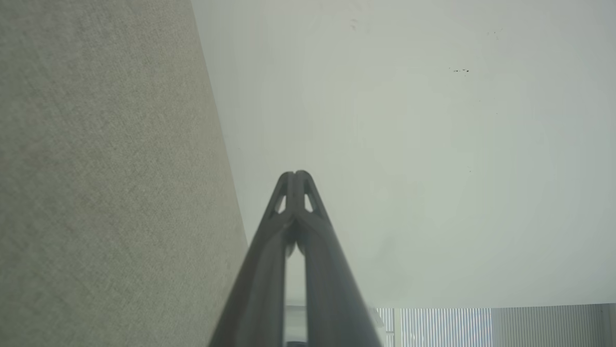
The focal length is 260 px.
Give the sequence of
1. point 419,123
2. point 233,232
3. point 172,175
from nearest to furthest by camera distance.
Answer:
point 172,175 < point 233,232 < point 419,123

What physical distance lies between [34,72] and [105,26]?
0.066 meters

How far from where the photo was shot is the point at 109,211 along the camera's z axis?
175 millimetres

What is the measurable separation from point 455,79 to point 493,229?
58.0cm

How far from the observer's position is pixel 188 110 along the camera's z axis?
290 millimetres

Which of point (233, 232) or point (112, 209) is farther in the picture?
point (233, 232)

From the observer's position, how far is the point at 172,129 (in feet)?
0.833

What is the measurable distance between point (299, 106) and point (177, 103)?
1.302ft

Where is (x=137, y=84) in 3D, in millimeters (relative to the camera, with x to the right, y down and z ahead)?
(-140, -72, 199)

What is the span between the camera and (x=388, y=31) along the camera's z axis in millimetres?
522

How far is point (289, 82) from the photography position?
59.0cm

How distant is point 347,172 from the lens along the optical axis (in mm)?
764

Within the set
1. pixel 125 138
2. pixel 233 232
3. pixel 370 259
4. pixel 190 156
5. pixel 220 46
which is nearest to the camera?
pixel 125 138

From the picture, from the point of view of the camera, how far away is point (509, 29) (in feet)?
1.702

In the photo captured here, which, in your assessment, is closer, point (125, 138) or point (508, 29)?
point (125, 138)

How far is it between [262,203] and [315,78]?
44.2cm

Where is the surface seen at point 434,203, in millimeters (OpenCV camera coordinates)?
(420, 99, 847)

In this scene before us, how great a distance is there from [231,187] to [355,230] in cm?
60.1

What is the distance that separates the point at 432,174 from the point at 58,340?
0.826m

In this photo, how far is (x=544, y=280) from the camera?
0.977 meters

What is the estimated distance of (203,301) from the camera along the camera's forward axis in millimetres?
337

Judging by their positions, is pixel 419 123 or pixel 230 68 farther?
pixel 419 123

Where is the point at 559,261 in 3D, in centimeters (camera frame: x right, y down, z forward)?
(93.8, 33.0, 91.9)
